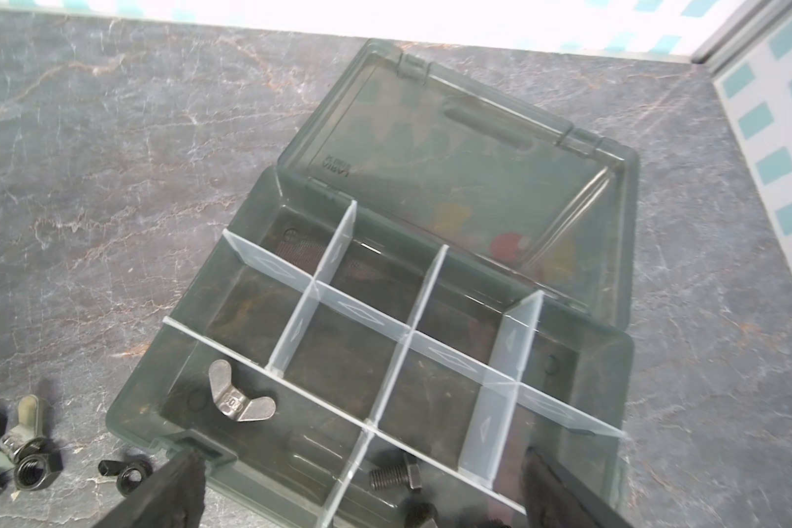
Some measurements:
* **the organizer box at (x=610, y=379) lateral side relative to the gripper:** right
* **remaining TCP advance to the organizer box at (x=610, y=379):** 0.125 m
